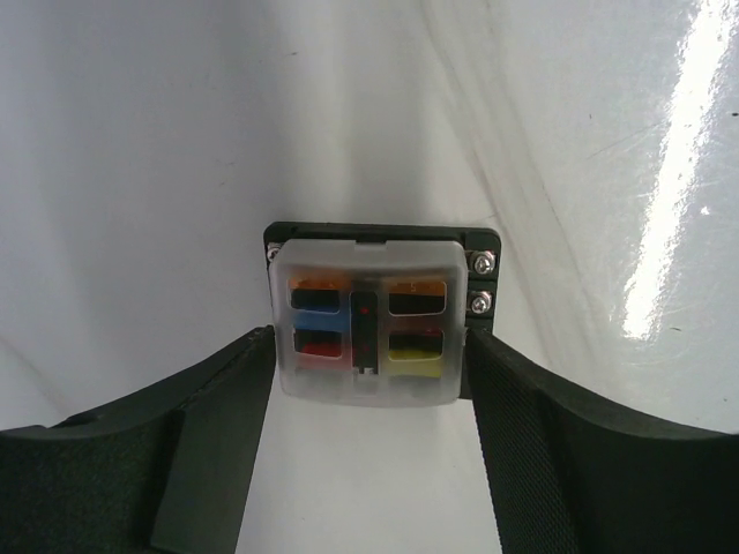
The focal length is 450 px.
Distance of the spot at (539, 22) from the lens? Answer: ~127 mm
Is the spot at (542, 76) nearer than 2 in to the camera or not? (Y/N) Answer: N
